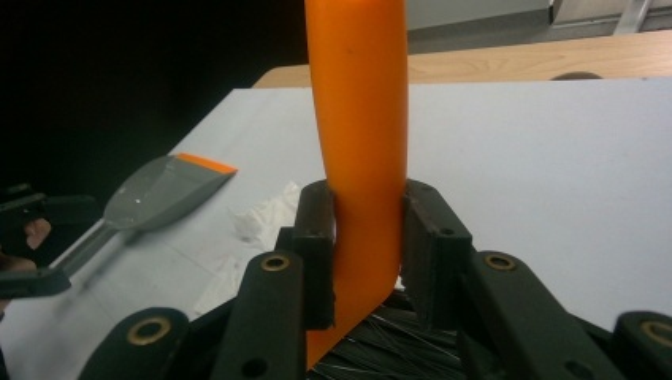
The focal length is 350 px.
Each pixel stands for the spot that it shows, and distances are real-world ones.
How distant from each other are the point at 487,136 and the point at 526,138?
3.2cm

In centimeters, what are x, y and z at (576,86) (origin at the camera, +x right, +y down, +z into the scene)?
(21.0, -9.0, 29.8)

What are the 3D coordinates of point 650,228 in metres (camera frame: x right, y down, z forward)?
(0.185, 0.023, 0.201)

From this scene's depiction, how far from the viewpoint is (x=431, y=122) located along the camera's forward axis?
35.0 cm

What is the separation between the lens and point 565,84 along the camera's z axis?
305 millimetres

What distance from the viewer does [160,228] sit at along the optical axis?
44.5 cm

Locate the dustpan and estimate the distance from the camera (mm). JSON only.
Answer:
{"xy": [159, 186], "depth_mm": 523}

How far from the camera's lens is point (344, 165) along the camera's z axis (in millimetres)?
90

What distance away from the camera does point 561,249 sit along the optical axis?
21.5 cm

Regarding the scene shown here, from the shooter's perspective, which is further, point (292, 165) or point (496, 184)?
point (292, 165)

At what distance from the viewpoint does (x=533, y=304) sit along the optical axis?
58 millimetres

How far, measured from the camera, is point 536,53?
0.385 meters

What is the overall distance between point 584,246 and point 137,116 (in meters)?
0.786

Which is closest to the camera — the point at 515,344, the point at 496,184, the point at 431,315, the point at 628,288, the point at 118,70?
the point at 515,344

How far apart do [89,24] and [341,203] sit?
78.4 centimetres

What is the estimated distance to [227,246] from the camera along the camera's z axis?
1.197 ft

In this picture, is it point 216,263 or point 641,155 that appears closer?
point 641,155

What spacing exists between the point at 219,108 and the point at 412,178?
44.6 cm

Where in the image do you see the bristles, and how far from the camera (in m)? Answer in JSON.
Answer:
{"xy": [389, 341], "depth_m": 0.223}
